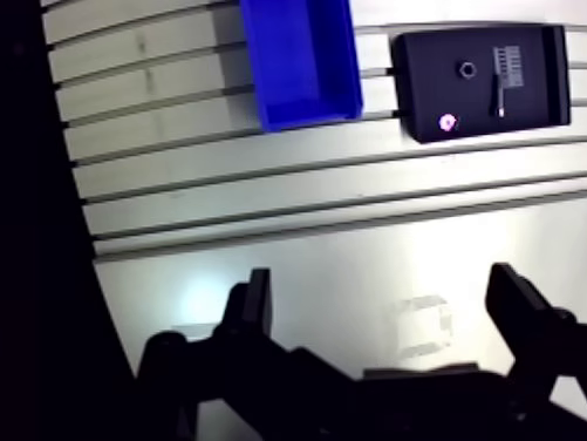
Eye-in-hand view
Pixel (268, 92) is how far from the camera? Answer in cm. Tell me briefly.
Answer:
Pixel (268, 92) has a depth from the camera of 48.4 cm.
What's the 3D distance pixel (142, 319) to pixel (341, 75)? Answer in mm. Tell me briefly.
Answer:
The estimated distance from pixel (341, 75) to pixel (142, 319) is 398 mm.
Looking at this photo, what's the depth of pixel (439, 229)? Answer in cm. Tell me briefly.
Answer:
In this image, the depth of pixel (439, 229) is roughly 53.9 cm.
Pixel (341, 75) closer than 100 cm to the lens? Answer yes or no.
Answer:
Yes.
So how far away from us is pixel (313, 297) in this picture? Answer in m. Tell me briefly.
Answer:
Pixel (313, 297) sits 0.565 m from the camera.
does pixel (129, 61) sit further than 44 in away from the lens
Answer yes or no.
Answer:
No.
